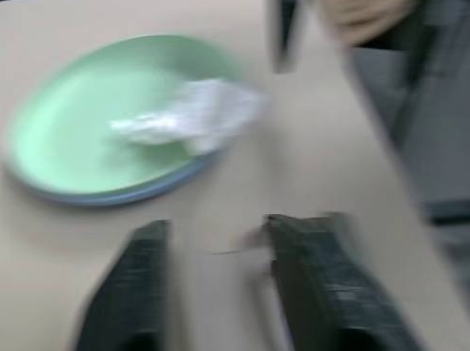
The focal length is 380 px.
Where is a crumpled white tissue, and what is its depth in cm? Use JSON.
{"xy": [196, 118], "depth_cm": 23.8}
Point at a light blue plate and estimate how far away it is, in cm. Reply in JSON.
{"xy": [161, 182], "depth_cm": 25.3}
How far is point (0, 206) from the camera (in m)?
0.290
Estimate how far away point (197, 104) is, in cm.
24.8
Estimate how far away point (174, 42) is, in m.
0.339
